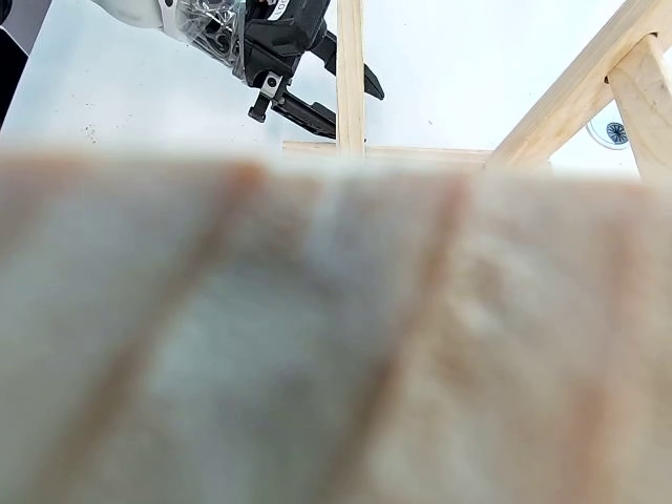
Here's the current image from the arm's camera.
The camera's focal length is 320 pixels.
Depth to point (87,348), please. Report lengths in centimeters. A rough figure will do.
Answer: 11 cm
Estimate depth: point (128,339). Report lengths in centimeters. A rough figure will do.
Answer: 11 cm
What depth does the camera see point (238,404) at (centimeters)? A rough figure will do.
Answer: 9 cm
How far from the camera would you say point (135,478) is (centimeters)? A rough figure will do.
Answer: 8 cm
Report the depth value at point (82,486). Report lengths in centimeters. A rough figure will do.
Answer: 8 cm
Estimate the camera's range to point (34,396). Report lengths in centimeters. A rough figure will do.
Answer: 10 cm
